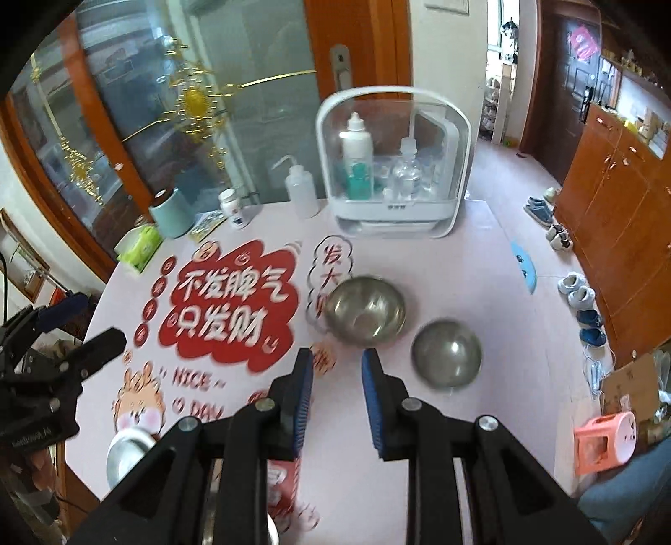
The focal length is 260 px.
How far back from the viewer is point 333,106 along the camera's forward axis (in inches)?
12.84

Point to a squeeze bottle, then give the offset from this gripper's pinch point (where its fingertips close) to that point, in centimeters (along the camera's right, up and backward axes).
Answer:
(302, 191), offset (-7.7, 25.4, -41.2)

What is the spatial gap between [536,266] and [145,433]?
194.9 cm

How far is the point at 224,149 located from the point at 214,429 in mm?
683

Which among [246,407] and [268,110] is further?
[268,110]

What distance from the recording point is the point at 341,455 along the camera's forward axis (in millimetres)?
320

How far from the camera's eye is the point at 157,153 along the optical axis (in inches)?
20.89

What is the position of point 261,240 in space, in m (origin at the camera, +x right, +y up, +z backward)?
(-0.177, 0.112, -0.578)

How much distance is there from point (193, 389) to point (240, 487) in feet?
1.478

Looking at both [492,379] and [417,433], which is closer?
[417,433]

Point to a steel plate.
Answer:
(125, 454)

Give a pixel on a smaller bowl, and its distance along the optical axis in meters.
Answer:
(445,353), 0.351 meters

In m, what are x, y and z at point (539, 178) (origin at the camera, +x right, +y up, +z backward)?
(2.047, 1.110, -1.793)

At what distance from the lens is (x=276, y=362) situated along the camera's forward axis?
1.356 ft

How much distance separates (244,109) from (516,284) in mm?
714

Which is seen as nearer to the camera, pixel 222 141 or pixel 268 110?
pixel 268 110

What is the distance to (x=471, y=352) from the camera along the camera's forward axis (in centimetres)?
32.8

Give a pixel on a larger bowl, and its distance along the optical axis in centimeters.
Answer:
[365,309], 40.3 centimeters

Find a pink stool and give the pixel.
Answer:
(604, 436)

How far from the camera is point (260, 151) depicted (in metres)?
0.569

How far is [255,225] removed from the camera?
2.006ft

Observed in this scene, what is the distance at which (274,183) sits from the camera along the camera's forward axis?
2.160ft
